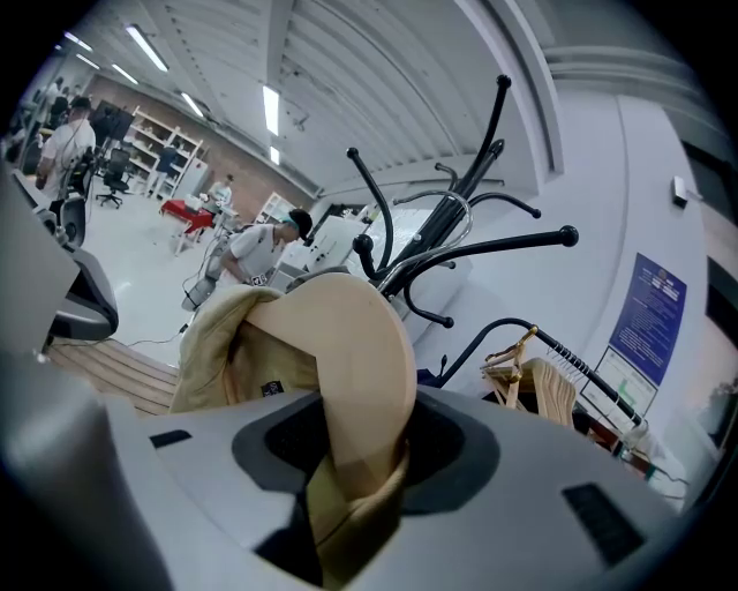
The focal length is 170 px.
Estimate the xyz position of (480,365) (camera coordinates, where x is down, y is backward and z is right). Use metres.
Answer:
(0.293, -0.635, 0.468)

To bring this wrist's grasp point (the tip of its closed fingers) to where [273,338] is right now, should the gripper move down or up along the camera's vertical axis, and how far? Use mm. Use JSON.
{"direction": "up", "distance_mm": 21}

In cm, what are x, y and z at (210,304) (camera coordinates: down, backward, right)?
(0.7, -12.7, -14.5)

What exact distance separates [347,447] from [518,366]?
477 mm

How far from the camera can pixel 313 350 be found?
97 mm

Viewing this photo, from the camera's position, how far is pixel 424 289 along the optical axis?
67.4cm

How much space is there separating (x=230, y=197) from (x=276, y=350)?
5.21 metres

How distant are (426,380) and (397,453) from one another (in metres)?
0.52

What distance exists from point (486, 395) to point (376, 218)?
98.3 cm

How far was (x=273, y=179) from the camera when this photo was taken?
377.2 cm

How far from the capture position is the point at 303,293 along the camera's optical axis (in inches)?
4.28

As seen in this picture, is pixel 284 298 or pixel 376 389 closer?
pixel 376 389

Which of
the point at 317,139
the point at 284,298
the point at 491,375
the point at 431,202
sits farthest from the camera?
the point at 317,139

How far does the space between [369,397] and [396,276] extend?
20.8 cm

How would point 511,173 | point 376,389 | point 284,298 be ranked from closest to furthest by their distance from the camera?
point 376,389, point 284,298, point 511,173

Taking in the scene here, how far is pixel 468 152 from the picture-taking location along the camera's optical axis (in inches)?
41.44

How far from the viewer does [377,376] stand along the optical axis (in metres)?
0.08

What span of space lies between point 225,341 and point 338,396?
0.12m

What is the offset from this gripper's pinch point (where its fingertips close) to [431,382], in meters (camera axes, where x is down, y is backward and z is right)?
(0.231, -0.413, 0.212)

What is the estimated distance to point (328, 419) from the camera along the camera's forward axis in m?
0.08

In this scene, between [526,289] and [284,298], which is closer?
[284,298]

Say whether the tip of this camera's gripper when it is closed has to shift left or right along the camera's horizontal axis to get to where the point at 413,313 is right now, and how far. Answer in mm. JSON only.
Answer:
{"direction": "right", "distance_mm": 190}

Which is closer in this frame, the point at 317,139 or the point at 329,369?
the point at 329,369

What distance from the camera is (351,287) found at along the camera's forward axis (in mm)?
96

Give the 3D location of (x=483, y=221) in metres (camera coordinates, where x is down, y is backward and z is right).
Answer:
(-0.455, -0.900, 0.694)

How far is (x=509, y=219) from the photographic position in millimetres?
782

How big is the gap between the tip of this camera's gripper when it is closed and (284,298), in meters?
0.07
